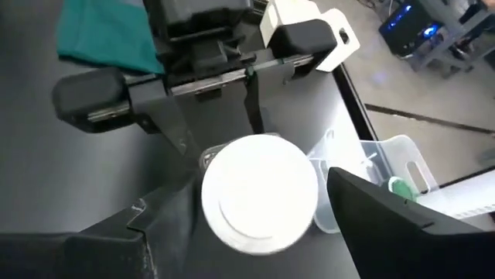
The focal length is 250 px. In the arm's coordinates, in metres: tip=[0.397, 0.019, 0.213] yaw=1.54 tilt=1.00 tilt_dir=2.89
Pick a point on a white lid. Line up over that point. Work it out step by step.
White lid: at (259, 192)
Going straight down, the gripper lands at: (270, 181)
Error right in the image ≈ -0.011 m
Error up in the image ≈ -0.011 m
Image right, in the arm's axes = (cos(yaw), sin(yaw)) = (cos(1.54), sin(1.54)) = (0.031, 1.000)
Image up, in the arm's axes = (-sin(yaw), cos(yaw)) = (-1.000, 0.031)
Move = error right · image right + error up · image up = -0.011 · (0.031, 1.000) + (-0.011) · (-1.000, 0.031) = (0.011, -0.011) m
New position = tip + move = (0.397, 0.019) + (0.011, -0.011) = (0.408, 0.008) m
Length of the move = √(0.011² + (-0.011)²) = 0.016 m
Lined up before the move (within 0.02 m)? 0.016 < 0.02, so yes
